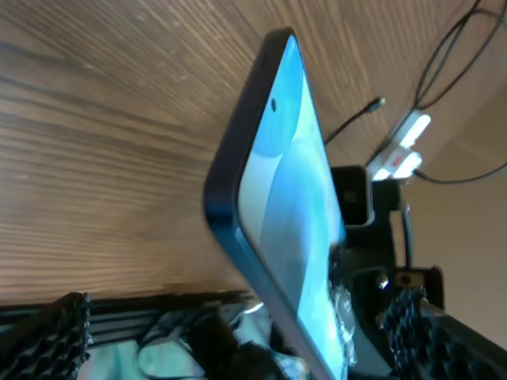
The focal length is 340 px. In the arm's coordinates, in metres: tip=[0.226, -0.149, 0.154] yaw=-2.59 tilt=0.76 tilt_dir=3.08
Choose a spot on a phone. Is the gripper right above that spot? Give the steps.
Phone: pixel (270, 201)
Where the gripper would land: (37, 61)
Offset right in the picture ≈ 0.017 m
Offset up in the picture ≈ 0.030 m (as if seen from straight overhead; perspective puts the point's pixel below the landing spot)
Picture right, in the arm's axes = (cos(yaw), sin(yaw)) = (cos(-2.59), sin(-2.59)) = (-0.852, -0.524)
Picture up, in the arm's axes = (-sin(yaw), cos(yaw)) = (0.524, -0.852)
Move = offset right · picture right + offset up · picture up = 0.017 · (-0.852, -0.524) + 0.030 · (0.524, -0.852) = (0.001, -0.034) m
Goal = tip + move = (0.226, -0.149) + (0.001, -0.034) = (0.227, -0.183) m
Distance to move = √(0.001² + (-0.034)²) = 0.034 m
Lined up (within 0.02 m)? 0.034 ≥ 0.02, so no
